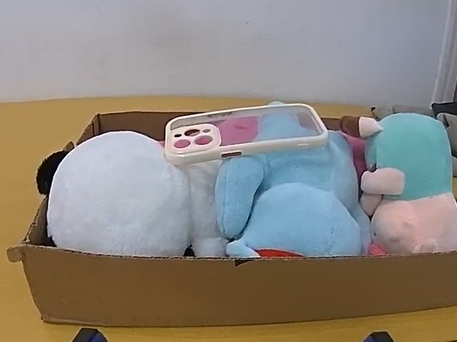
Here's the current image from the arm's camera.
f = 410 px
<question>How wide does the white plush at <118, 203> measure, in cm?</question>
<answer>Approximately 14.2 centimetres.</answer>
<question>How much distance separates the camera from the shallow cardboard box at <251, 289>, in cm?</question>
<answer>Approximately 31.9 centimetres.</answer>
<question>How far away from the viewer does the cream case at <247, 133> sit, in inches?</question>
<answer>Approximately 14.1 inches.</answer>
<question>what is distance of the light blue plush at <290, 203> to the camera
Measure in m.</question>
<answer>Approximately 0.333 metres.</answer>
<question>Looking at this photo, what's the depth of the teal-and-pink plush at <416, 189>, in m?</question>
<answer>Approximately 0.349 metres.</answer>
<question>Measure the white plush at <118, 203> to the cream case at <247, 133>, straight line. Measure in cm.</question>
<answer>Approximately 13.1 centimetres.</answer>
